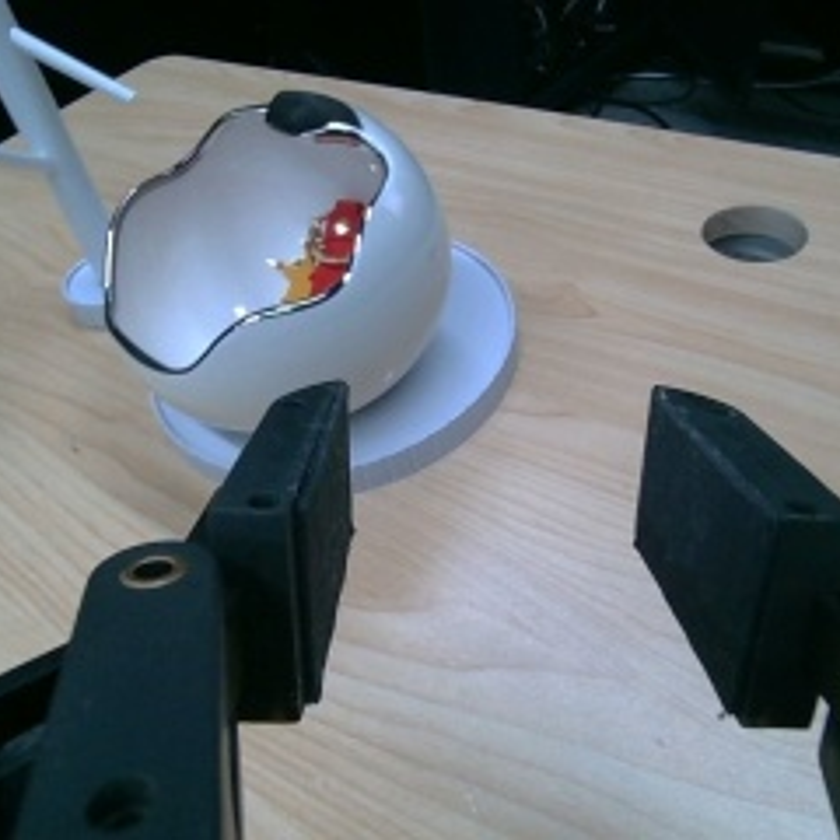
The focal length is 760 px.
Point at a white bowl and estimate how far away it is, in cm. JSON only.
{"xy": [274, 274], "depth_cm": 34.8}
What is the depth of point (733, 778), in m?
0.211
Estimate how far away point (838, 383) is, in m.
0.303
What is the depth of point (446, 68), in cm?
161.5
